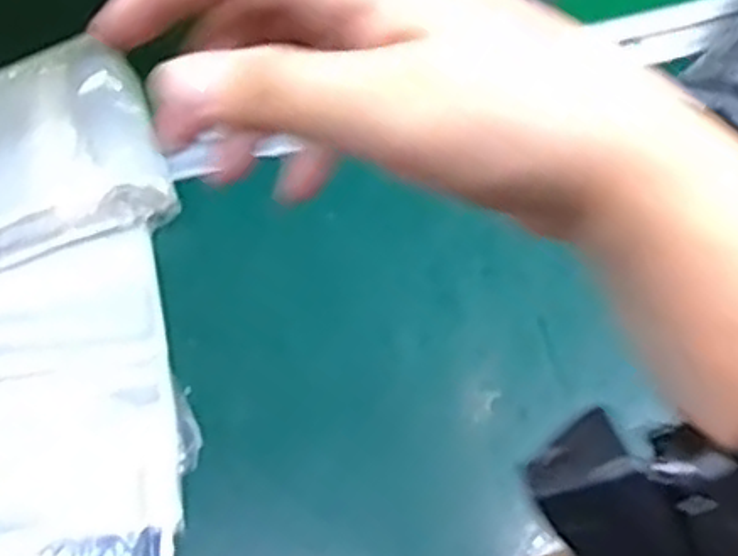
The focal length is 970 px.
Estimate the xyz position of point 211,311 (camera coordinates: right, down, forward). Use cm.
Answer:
(-9.8, 2.1, 60.4)

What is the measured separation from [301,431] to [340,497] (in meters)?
0.045

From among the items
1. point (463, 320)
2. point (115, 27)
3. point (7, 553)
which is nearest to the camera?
point (115, 27)

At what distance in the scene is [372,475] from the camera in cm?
57.1

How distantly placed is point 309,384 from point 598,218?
1.234 feet

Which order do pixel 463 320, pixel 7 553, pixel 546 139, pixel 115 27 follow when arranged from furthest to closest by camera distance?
pixel 463 320, pixel 7 553, pixel 115 27, pixel 546 139

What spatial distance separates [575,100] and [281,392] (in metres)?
0.391

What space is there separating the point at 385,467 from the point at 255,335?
0.113 m

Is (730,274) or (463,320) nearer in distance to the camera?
(730,274)

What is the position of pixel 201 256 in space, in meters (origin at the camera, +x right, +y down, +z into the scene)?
(-0.107, -0.014, 0.622)

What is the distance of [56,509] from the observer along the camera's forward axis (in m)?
0.550

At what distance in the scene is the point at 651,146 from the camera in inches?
8.75

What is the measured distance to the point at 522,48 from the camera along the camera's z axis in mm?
221

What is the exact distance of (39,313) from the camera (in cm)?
60.5

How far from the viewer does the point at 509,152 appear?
22.2cm

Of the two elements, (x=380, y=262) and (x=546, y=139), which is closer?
(x=546, y=139)

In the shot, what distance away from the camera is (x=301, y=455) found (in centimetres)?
57.0

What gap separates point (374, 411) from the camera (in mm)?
581

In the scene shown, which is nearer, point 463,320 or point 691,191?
point 691,191

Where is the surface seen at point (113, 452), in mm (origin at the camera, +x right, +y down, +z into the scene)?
(-148, 101, 563)

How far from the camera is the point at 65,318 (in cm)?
60.3

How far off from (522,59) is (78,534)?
0.424m

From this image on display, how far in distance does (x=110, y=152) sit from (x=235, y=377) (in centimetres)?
16.5
